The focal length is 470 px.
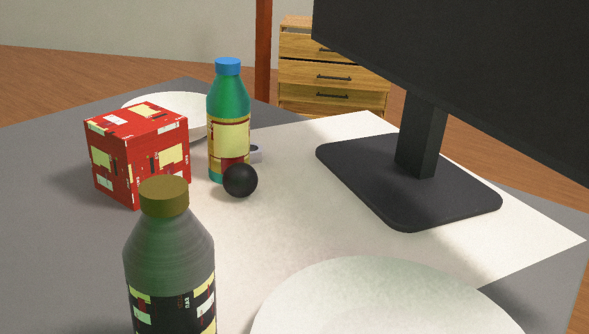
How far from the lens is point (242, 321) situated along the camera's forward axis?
0.40 meters

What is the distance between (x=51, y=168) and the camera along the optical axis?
0.60 metres

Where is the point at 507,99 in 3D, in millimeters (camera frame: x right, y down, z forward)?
(205, -65, 449)

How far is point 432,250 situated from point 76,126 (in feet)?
1.80

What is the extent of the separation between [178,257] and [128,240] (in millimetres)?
39

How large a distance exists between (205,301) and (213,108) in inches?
11.09

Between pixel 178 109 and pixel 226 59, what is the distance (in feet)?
0.77

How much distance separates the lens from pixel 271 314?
380mm

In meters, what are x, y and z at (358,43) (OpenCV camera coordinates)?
(0.091, -0.176, 0.665)

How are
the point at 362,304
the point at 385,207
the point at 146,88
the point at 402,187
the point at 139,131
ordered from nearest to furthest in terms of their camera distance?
1. the point at 362,304
2. the point at 139,131
3. the point at 385,207
4. the point at 402,187
5. the point at 146,88

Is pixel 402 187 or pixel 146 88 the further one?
pixel 146 88

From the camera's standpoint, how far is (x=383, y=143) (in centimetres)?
69.7

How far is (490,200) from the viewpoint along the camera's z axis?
0.57 m

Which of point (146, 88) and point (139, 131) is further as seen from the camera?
point (146, 88)

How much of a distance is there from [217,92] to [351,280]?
0.26m

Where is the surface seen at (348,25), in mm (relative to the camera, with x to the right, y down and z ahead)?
(79, -207, 680)

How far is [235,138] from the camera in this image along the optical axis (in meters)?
0.56

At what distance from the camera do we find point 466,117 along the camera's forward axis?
1.645 ft

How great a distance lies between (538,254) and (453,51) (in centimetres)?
23.7

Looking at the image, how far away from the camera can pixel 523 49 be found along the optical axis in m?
0.42

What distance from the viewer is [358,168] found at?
62.6 centimetres

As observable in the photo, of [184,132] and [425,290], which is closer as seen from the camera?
[425,290]

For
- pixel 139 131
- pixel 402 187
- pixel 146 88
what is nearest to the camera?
pixel 139 131
